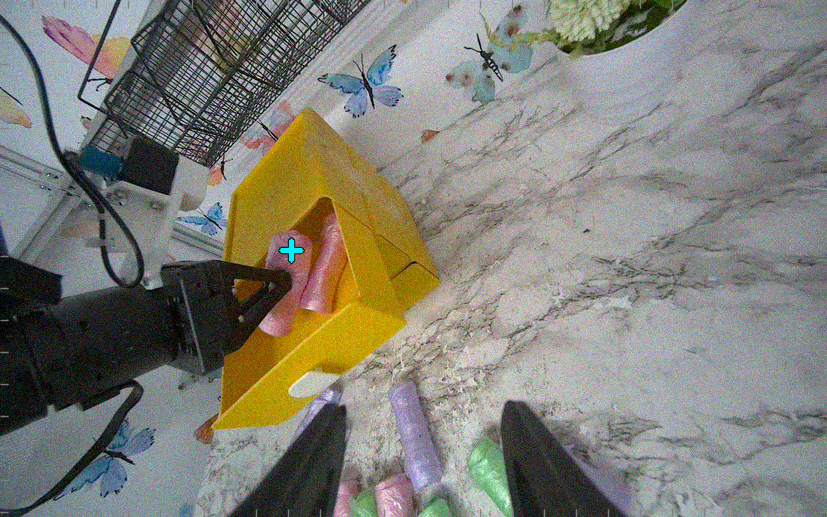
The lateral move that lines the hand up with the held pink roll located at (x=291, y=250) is 12 centimeters left.
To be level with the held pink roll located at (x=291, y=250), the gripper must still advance 18 centimeters.
